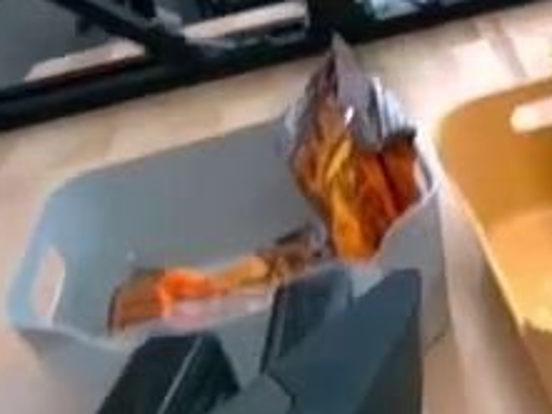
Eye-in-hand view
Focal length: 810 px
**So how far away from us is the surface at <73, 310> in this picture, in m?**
It's roughly 0.483 m from the lens.

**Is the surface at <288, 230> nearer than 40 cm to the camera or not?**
no

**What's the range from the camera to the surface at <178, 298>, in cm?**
It's roughly 46.1 cm from the lens.

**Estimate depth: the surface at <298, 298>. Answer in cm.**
The camera is 30.3 cm from the surface at <298, 298>.

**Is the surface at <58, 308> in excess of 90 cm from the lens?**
no

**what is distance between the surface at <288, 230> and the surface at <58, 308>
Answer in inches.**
Looks like 5.2 in.

